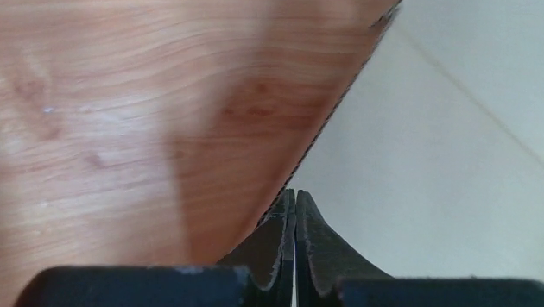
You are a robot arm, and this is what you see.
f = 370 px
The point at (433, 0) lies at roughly 18.1cm from the camera.
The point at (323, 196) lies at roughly 18.8cm from the camera.
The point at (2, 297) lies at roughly 16.5cm from the camera.
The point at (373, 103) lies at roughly 18.5cm from the camera.
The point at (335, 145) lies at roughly 18.4cm from the camera.
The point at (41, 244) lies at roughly 16.5cm from the camera.
